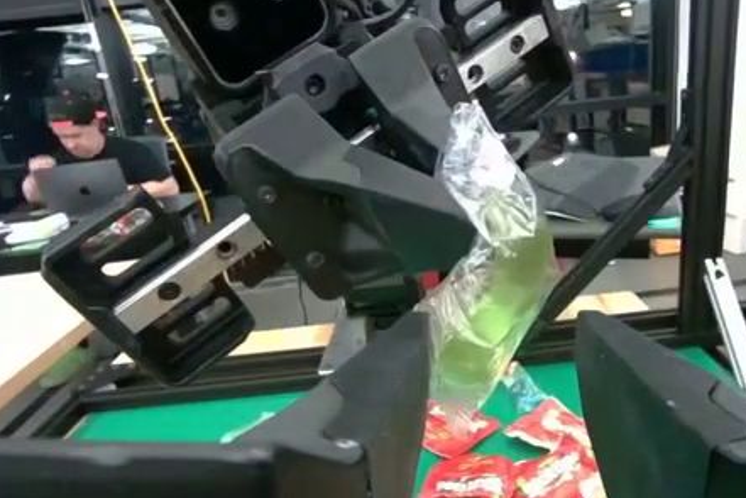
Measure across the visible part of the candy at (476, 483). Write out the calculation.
True span ~ 7.4 cm
Edge pixels: (429, 472), (513, 492)
Span in the image = sqrt((513 - 429)**2 + (492 - 472)**2) = 86 px
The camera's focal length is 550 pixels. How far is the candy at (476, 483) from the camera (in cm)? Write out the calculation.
Depth = focal length * true span / span in the image = 550 * 7.4 / 86 = 47.3 cm
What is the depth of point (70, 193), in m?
2.065
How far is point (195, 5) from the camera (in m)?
0.162
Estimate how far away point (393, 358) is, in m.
0.085
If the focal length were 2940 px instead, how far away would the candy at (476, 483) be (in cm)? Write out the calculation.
Depth = focal length * true span / span in the image = 2940 * 7.4 / 86 = 253.0 cm
